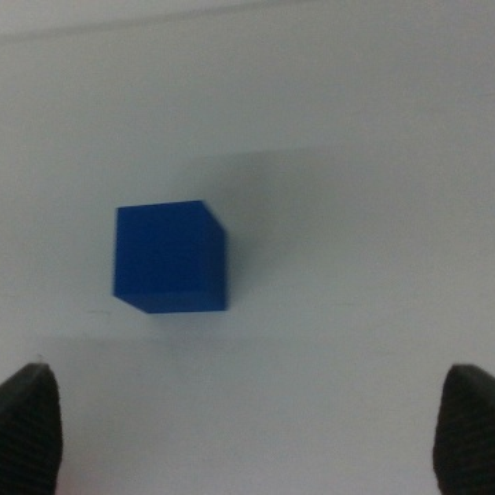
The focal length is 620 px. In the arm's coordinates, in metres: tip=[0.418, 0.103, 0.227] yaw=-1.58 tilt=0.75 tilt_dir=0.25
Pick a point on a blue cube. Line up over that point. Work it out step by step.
Blue cube: at (169, 257)
Where the gripper would land: (327, 465)
Gap right in the image ≈ -0.070 m
Gap up in the image ≈ 0.099 m
Image right, in the arm's axes = (cos(yaw), sin(yaw)) = (cos(-1.58), sin(-1.58)) = (-0.009, -1.000)
Image up, in the arm's axes = (-sin(yaw), cos(yaw)) = (1.000, -0.009)
Move = gap right * image right + gap up * image up = -0.070 * (-0.009, -1.000) + 0.099 * (1.000, -0.009) = (0.100, 0.069) m
New position = tip + move = (0.418, 0.103) + (0.100, 0.069) = (0.518, 0.172) m
Distance to move = sqrt(0.100^2 + 0.069^2) = 0.121 m
Lined up to begin with (within 0.02 m)? 0.121 >= 0.02, so no
